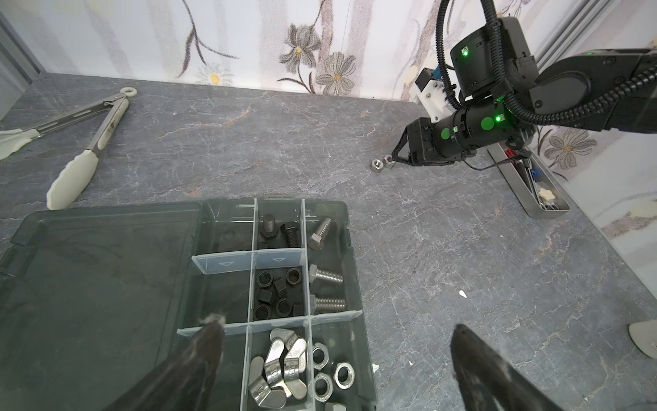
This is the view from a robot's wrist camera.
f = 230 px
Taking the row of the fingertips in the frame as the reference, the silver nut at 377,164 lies above it.
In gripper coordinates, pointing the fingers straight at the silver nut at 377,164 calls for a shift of 0.09m right and 0.06m down.
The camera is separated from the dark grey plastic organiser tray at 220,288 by 0.29m.
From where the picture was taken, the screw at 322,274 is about 0.31m away.
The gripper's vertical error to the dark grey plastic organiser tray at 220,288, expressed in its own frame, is 0.14m down.
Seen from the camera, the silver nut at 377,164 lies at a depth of 0.47m.
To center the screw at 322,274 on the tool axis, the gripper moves 0.01m left and 0.13m down.
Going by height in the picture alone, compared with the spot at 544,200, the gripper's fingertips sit lower.
